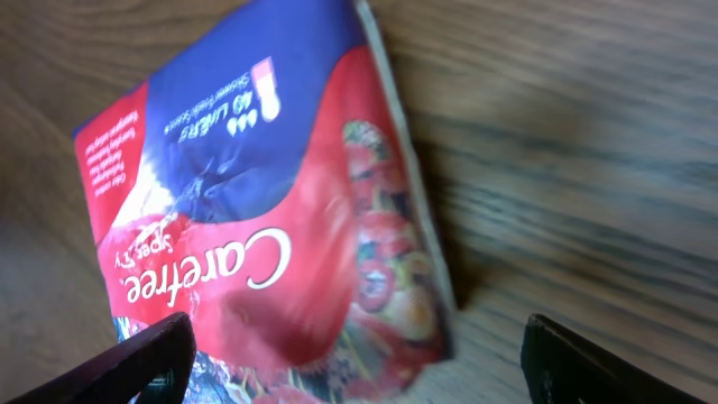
Input: The packet closer than 6 cm to the fingertips? Reply YES or NO.
Output: YES
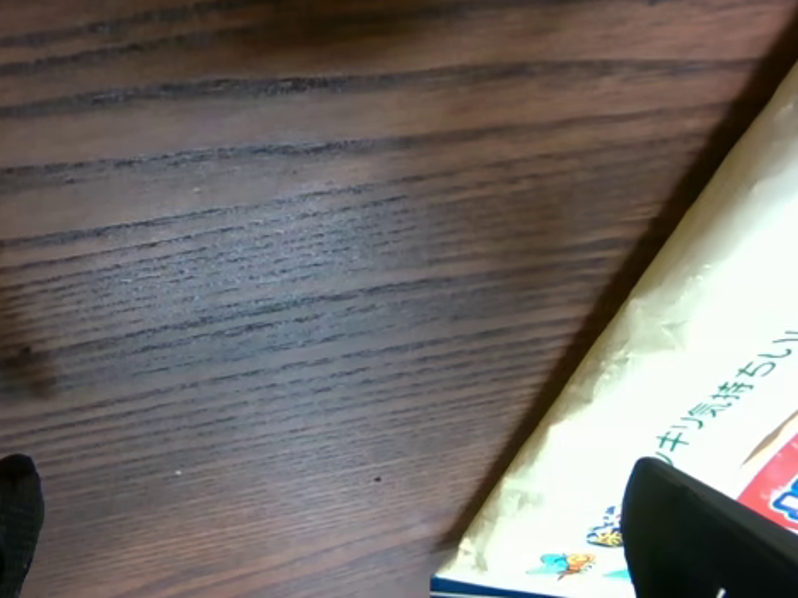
Input: The packet closer than 6.6 cm to the fingertips? Reply YES or NO.
Output: NO
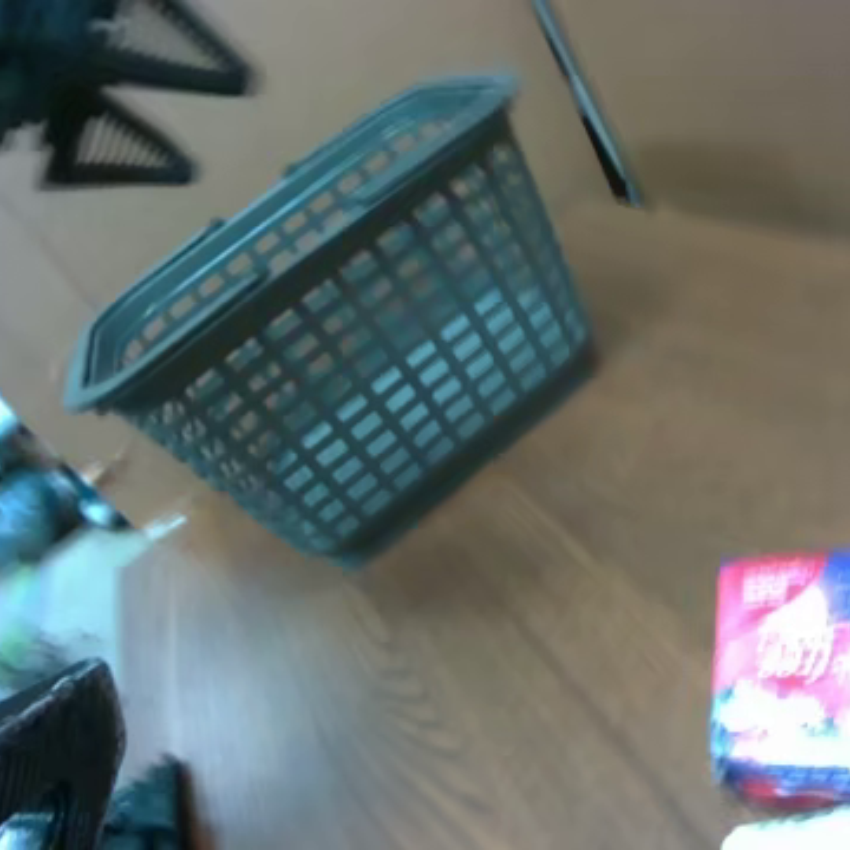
Input: The red pack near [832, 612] closer than 58 cm to the fingertips? Reply YES or NO.
Output: YES
